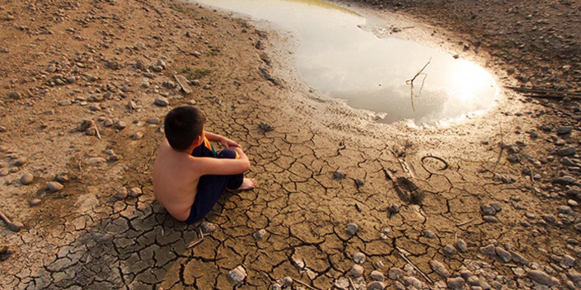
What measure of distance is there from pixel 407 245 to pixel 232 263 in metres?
1.40

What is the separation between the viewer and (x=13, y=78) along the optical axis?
12.9 ft

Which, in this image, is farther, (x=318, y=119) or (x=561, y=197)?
(x=318, y=119)

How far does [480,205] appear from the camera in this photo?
2977mm

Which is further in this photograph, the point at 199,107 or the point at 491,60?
the point at 491,60

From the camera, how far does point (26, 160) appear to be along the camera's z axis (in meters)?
2.96

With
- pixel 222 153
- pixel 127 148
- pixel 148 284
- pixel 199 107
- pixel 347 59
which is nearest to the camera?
pixel 148 284

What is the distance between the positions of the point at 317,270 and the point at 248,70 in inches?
146

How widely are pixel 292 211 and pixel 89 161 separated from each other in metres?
2.05

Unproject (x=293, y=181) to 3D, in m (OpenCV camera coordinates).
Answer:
(0.03, 0.36, 3.17)

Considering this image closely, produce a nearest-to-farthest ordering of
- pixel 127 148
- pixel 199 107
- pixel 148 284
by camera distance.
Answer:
pixel 148 284, pixel 127 148, pixel 199 107

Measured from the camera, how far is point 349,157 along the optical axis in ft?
11.7

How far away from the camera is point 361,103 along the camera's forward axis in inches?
182

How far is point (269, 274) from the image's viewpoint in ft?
7.47

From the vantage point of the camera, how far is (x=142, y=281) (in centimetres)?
216

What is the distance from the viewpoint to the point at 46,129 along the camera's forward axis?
338 centimetres

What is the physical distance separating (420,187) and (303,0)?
24.5ft

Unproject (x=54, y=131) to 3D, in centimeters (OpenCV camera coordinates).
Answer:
(-253, -15, 337)

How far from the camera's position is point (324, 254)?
2445mm

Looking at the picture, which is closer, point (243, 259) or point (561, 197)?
point (243, 259)

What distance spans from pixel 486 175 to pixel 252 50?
4.32 metres

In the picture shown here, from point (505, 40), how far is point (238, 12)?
236 inches

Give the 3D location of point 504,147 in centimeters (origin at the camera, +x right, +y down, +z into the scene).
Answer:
(256, 4, 375)
